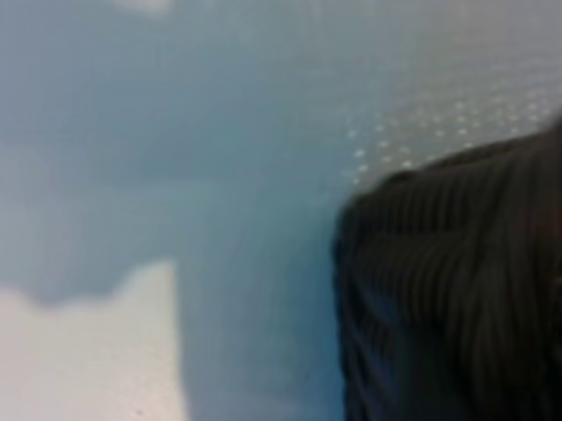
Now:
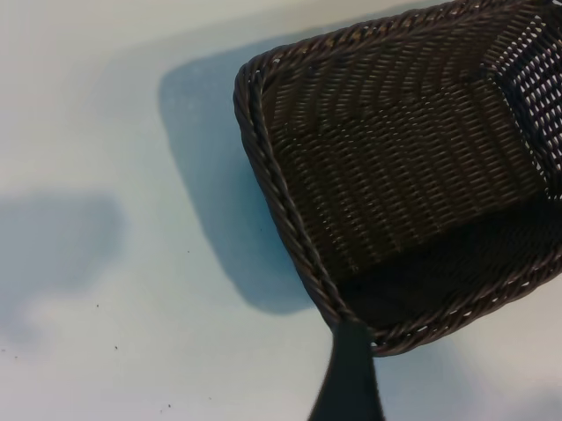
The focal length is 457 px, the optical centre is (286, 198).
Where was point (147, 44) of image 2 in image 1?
out of view
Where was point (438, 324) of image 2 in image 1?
out of view
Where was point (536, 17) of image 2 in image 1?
out of view
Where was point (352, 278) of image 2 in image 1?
out of view
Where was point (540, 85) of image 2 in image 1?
out of view
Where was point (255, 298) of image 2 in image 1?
out of view
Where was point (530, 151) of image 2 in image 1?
out of view
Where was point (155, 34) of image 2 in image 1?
out of view
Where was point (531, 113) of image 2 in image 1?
out of view
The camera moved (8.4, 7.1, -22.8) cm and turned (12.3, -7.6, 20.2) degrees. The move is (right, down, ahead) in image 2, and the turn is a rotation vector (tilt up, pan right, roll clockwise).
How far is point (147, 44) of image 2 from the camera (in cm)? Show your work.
In image 1: out of view, so can't triangulate
Estimated depth ≈ 37.1 cm
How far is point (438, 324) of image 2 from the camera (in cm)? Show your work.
In image 1: out of view, so can't triangulate
Estimated depth ≈ 27.8 cm
